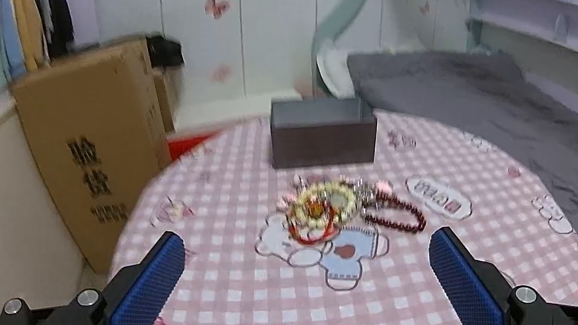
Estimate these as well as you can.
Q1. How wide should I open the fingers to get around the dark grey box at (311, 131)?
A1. 13.8 cm

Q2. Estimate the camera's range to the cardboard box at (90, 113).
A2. 73.8 cm

